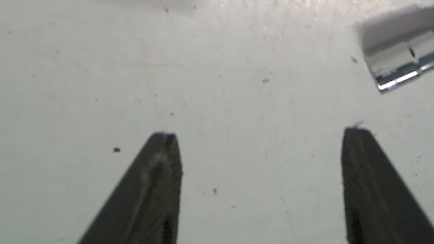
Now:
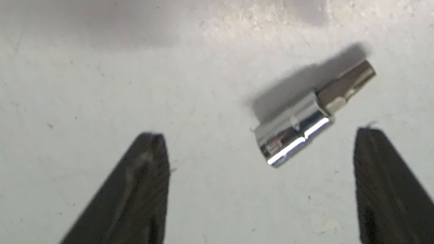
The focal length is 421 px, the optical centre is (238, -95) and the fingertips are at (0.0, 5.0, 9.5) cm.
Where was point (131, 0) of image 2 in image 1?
out of view
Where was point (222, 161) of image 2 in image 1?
[315, 81]
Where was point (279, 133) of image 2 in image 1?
[394, 62]
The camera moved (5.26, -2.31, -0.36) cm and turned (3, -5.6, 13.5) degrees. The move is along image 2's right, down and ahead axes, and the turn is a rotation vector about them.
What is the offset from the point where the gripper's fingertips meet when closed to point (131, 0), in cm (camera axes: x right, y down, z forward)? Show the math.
In image 1: out of view, so can't triangulate
Depth by eye ~ 10.8 cm
Right of the camera = (x - centre x) * depth / focal length = (131 - 238) * 10.8 / 421 = -2.7 cm
Down from the camera = (y - centre y) * depth / focal length = (0 - (-95)) * 10.8 / 421 = 2.4 cm
Offset = (right, down, depth) - fingertips = (-2.7, 2.4, 10.8) - (0.0, 5.0, 9.5) = (-2.7, -2.6, 1.3) cm
Is that point where the fingertips would close? no
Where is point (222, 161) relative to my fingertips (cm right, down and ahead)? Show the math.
In image 1: (315, 81)
Lens distortion: small
With the camera's turn undone = (315, 81) rotated by (-3, 5.6, -13.5) degrees = (405, 84)
Parallax in x = 405 - 222 = 183 px
Pixels from centre = 405 - 238 = 167 px
Depth = (focal length * move right - pixels from centre * move ahead) / parallax = (421 * 5.26 - 167 * (-0.36)) / 183 = (2214.46 - (-60.12)) / 183 = 2274.58 / 183 = 12.4 cm
Right of the camera ~ -0.5 cm
Down from the camera ~ 7.0 cm
Offset = (right, down, depth) - fingertips = (-0.5, 7.0, 12.4) - (0.0, 5.0, 9.5) = (-0.5, 2.0, 2.9) cm
Is that point where the fingertips would close? no
